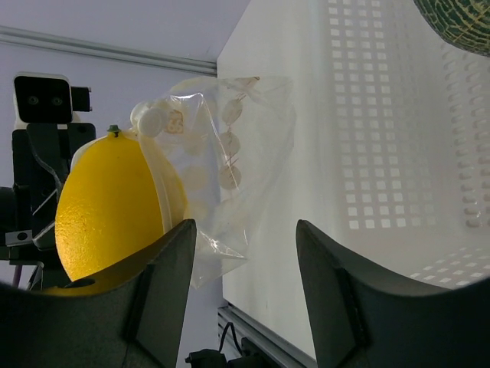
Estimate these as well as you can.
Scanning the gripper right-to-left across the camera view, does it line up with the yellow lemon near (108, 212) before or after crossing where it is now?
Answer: after
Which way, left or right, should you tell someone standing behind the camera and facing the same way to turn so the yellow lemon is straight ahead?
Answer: left
